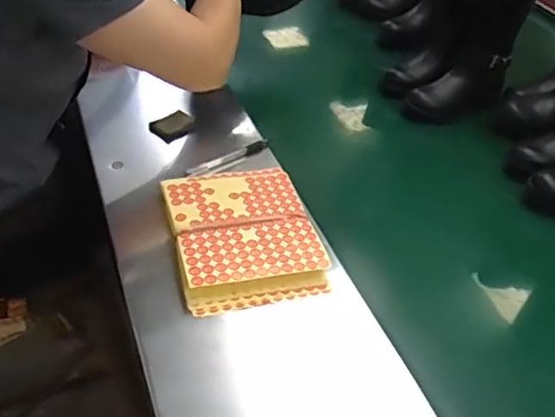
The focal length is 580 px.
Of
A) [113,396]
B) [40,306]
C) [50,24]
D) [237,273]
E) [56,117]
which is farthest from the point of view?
[113,396]

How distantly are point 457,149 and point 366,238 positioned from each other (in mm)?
223

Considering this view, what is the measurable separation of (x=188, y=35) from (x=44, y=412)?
88.7cm

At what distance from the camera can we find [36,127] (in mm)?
767

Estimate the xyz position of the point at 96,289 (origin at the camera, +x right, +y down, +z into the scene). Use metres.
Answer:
(-0.323, 0.146, 1.035)

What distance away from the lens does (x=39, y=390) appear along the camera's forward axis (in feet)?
3.53

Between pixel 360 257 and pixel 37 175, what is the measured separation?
568 mm

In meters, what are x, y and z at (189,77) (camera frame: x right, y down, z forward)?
(-0.119, -0.177, 0.776)

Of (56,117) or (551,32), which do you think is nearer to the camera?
(56,117)

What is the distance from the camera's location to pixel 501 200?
0.95m

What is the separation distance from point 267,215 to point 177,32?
262 millimetres

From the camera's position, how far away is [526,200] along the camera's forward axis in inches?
32.48

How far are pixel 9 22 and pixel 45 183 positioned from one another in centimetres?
22.0

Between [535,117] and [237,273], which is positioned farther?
[535,117]

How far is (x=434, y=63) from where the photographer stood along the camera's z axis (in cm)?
100.7

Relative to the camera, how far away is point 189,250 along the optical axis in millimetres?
622

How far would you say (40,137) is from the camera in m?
0.78

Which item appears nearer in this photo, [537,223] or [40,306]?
[537,223]

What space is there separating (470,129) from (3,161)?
2.369 feet

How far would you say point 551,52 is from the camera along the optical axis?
1.33 metres

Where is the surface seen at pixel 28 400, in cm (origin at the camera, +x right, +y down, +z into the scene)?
(-46.6, 35.8, 107.9)

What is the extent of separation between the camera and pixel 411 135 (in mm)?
1010

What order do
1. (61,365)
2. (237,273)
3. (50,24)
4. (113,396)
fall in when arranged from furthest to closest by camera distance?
1. (113,396)
2. (61,365)
3. (50,24)
4. (237,273)
